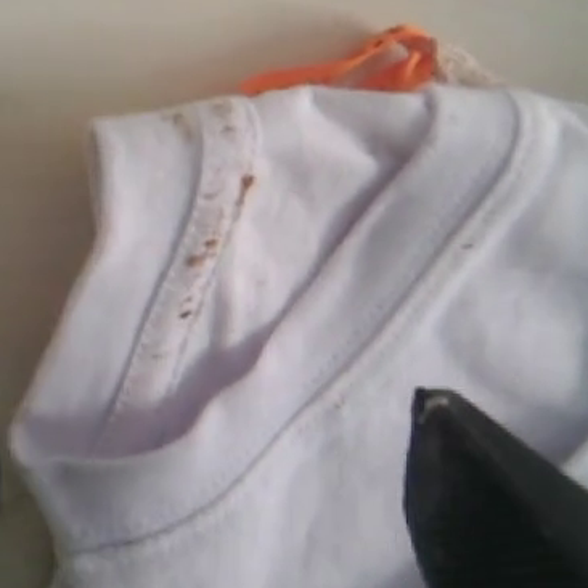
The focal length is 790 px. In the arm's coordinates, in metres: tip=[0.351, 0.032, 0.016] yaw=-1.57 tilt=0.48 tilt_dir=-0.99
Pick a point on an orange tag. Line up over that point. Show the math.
Orange tag: pixel (407, 73)
Going straight down, the gripper lands at: (157, 401)
Error right in the image ≈ 0.054 m
Error up in the image ≈ 0.060 m
Image right, in the arm's axes = (cos(yaw), sin(yaw)) = (cos(-1.57), sin(-1.57)) = (0.001, -1.000)
Image up, in the arm's axes = (-sin(yaw), cos(yaw)) = (1.000, 0.001)
Move = error right · image right + error up · image up = 0.054 · (0.001, -1.000) + 0.060 · (1.000, 0.001) = (0.060, -0.054) m
New position = tip + move = (0.351, 0.032) + (0.060, -0.054) = (0.411, -0.022) m
Length of the move = √(0.060² + (-0.054)²) = 0.081 m
Lined up before moving (within 0.02 m)? 0.081 ≥ 0.02, so no
